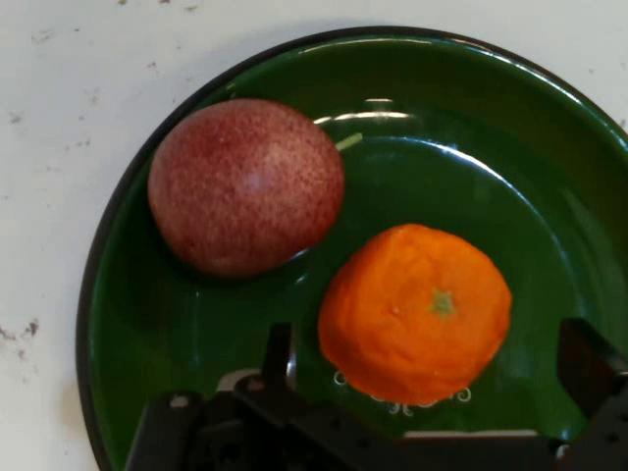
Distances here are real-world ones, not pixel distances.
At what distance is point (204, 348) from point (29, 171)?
10.1 centimetres

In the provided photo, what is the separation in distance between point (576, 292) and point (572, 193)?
42 mm

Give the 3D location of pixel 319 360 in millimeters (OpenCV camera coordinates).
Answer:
(2, 49, 230)

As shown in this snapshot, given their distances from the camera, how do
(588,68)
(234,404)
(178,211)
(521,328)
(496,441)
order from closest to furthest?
(496,441) → (234,404) → (178,211) → (521,328) → (588,68)

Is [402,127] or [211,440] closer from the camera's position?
[211,440]

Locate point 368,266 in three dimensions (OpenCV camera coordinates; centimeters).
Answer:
(1.8, 1.1, 19.7)

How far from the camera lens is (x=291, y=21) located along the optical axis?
0.884 feet

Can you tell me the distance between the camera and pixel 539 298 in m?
0.246

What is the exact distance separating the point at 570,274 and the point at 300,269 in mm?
112

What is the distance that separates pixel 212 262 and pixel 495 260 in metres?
0.121

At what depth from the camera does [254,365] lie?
22.6 centimetres

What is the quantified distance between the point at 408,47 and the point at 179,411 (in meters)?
0.176

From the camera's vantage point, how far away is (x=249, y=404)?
123mm

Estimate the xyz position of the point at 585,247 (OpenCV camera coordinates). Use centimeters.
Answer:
(11.3, 0.5, 25.0)

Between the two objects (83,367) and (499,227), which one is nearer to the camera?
(83,367)

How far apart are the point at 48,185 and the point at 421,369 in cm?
16.1

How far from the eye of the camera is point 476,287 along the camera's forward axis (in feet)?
0.638

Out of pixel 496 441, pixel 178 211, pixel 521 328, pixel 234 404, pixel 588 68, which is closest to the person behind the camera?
pixel 496 441

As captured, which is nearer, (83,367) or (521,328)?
(83,367)

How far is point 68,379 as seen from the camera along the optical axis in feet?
0.725

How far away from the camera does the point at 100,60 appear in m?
0.255

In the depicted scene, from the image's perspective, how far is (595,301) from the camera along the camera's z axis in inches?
9.65

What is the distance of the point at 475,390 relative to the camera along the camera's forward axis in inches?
9.22
